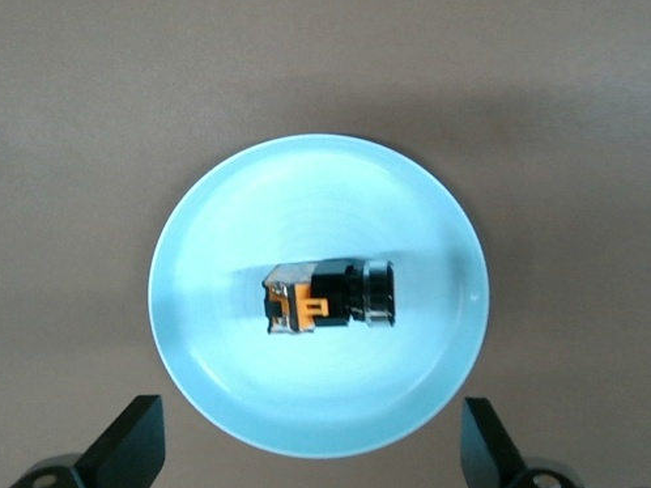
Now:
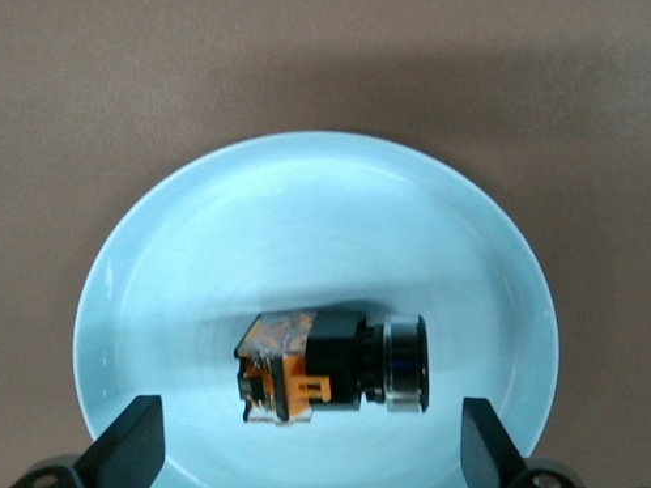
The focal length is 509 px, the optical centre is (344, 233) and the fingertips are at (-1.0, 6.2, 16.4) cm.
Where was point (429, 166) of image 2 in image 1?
[400, 161]
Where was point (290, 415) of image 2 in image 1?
[300, 327]
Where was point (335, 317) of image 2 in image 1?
[331, 262]
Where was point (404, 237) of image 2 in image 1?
[381, 210]
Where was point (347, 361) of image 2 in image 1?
[339, 289]
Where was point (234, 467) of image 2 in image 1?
[257, 380]
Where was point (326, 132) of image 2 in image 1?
[325, 135]
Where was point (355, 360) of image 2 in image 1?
[344, 289]
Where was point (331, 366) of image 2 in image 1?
[328, 293]
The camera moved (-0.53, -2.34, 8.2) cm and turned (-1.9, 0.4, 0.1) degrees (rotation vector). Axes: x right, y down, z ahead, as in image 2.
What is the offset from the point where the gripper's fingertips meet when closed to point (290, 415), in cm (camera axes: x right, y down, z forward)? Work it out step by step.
Match in image 1: (300, 327)
Lens distortion: small
Without the rotation = (300, 327) rotated by (1.9, -0.4, -0.1) degrees = (297, 310)
Disparity in y = 310 - 415 = -105 px
Pixels from centre = 310 - 233 = 77 px
Depth = (focal length · move down - pixels from centre · move ahead) / disparity = (509 · (-2.34) - 77 · 8.2) / (-105) = (-1191.06 - 631.4) / (-105) = -1822.46 / (-105) = 17.4 cm
Right of the camera = (x - centre x) · depth / focal length = (290 - 344) · 17.4 / 509 = -1.8 cm
Down from the camera = (y - centre y) · depth / focal length = (415 - 233) · 17.4 / 509 = 6.2 cm
From the fingertips = (right, down, depth) - fingertips = (-1.8, 6.2, 17.4) - (-1.0, 6.2, 16.4) = (-0.8, 0.0, 1.0) cm
Between the fingers? maybe
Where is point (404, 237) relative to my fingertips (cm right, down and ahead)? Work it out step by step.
Match in image 1: (381, 210)
Lens distortion: small
Without the rotation = (381, 210) rotated by (1.9, -0.4, -0.1) degrees = (377, 193)
Disparity in y = 193 - 237 = -44 px
Pixels from centre = 193 - 233 = -40 px
Depth = (focal length · move down - pixels from centre · move ahead) / disparity = (509 · (-2.34) - (-40) · 8.2) / (-44) = (-1191.06 - (-328)) / (-44) = -863.06 / (-44) = 19.6 cm
Right of the camera = (x - centre x) · depth / focal length = (404 - 344) · 19.6 / 509 = 2.3 cm
Down from the camera = (y - centre y) · depth / focal length = (237 - 233) · 19.6 / 509 = 0.2 cm
From the fingertips = (right, down, depth) - fingertips = (2.3, 0.2, 19.6) - (-1.0, 6.2, 16.4) = (3.3, -6.0, 3.2) cm
Between the fingers? no
